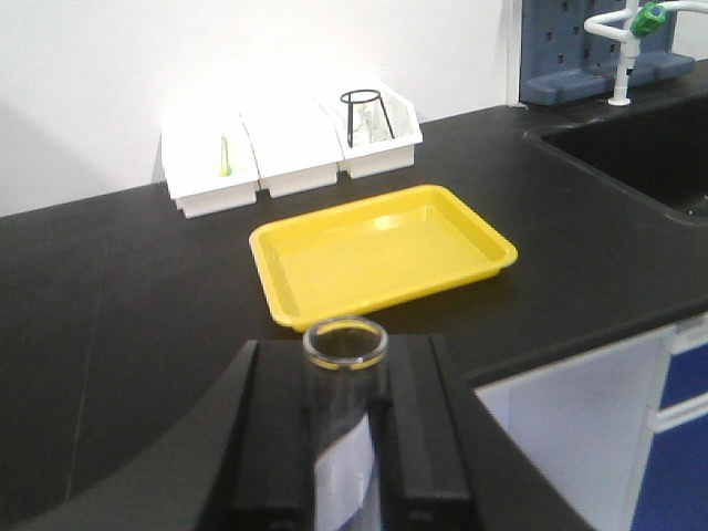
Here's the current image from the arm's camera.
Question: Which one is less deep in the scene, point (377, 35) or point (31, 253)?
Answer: point (31, 253)

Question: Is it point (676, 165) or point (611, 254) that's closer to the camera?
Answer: point (611, 254)

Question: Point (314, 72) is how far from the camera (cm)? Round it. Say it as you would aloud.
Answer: one hundred fourteen centimetres

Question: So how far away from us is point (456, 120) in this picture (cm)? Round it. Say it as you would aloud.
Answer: one hundred twenty-five centimetres

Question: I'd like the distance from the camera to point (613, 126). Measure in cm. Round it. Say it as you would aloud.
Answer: one hundred fifteen centimetres

